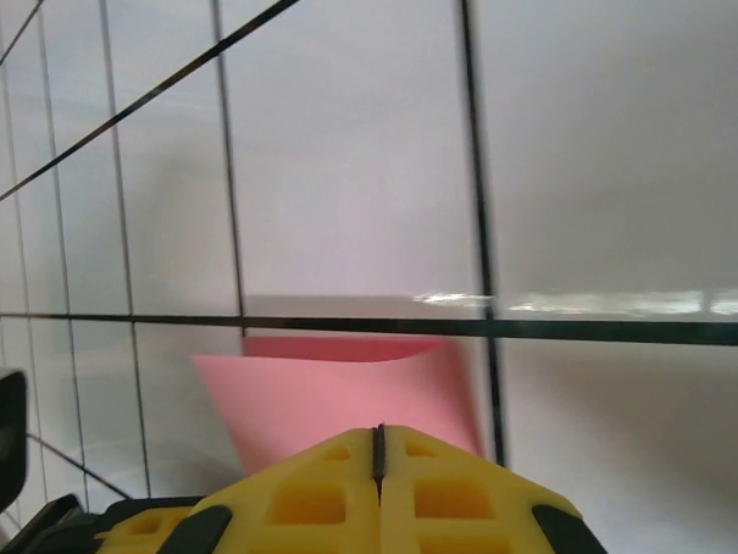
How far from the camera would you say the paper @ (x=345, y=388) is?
5.6 inches
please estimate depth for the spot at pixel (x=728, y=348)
3.2 inches
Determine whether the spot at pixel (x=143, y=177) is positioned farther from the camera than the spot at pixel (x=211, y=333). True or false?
True
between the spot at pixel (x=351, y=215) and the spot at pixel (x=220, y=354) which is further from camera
The spot at pixel (x=220, y=354)
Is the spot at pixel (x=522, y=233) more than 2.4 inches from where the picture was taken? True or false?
True
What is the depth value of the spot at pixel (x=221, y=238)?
7.1 inches
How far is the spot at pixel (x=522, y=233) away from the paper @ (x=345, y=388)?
2.7 inches
